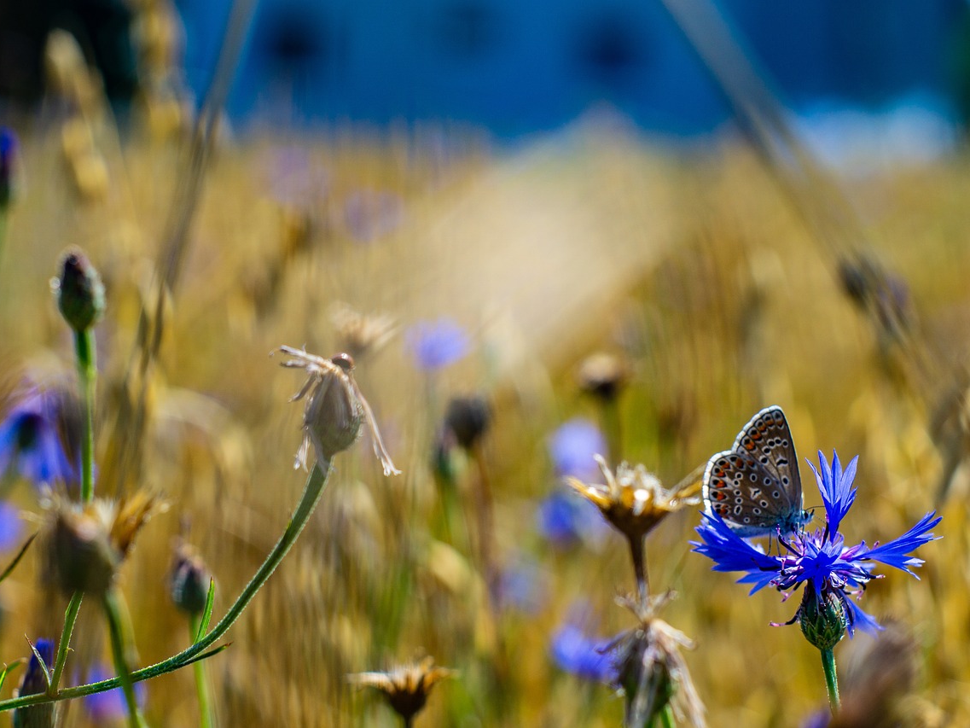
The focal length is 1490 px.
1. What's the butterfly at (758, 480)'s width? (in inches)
0.7 inches
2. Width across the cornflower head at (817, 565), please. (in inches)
1.4 inches
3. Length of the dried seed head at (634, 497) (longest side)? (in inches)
0.9 inches
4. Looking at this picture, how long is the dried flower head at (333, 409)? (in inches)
0.9 inches
